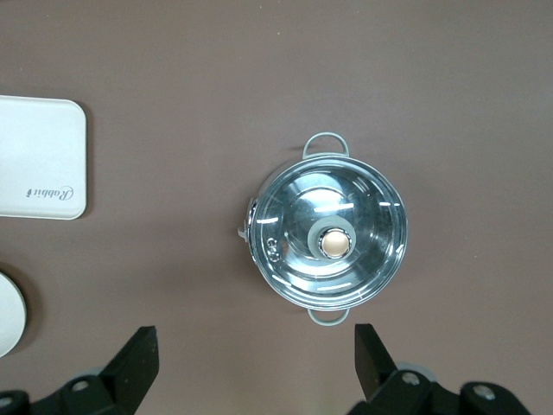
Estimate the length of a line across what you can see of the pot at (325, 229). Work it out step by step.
True size ~ 23.7 cm
Edges: (271, 286), (382, 175)
Size in pixels = sqrt((382 - 271)**2 + (286 - 175)**2) = 157 px
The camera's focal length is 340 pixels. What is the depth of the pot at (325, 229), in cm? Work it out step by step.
Distance = focal length * true size / size in pixels = 340 * 23.7 / 157 = 51.3 cm
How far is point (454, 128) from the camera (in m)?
0.620
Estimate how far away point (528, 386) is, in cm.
68.6
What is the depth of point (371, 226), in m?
0.581
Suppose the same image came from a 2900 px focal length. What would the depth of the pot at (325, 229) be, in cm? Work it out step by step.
Distance = focal length * true size / size in pixels = 2900 * 23.7 / 157 = 437.8 cm
